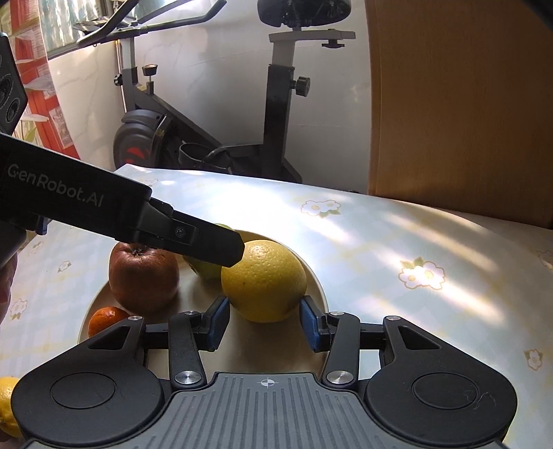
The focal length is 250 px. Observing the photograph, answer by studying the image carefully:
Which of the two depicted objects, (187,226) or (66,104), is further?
(66,104)

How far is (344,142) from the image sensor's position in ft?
2.82

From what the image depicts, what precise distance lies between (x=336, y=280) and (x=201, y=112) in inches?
42.16

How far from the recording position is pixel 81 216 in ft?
0.20

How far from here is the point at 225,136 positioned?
3.480 ft

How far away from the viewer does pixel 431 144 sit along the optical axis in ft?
0.80

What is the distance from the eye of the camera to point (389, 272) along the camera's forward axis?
0.660ft

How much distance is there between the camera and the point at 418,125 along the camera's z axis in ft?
0.78

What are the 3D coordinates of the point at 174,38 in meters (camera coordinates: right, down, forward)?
(-0.386, -0.869, 0.792)

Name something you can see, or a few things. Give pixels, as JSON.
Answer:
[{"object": "plate", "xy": [319, 294]}]

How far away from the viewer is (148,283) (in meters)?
0.17

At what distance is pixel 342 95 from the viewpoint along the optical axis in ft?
2.46

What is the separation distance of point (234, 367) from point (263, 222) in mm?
160

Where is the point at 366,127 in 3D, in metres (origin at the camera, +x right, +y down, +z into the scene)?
(0.353, -0.397, 0.788)

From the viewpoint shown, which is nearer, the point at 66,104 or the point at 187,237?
the point at 187,237

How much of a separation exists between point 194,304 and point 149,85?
841 millimetres

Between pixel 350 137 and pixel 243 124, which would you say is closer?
pixel 350 137

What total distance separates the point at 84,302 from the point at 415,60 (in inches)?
17.30
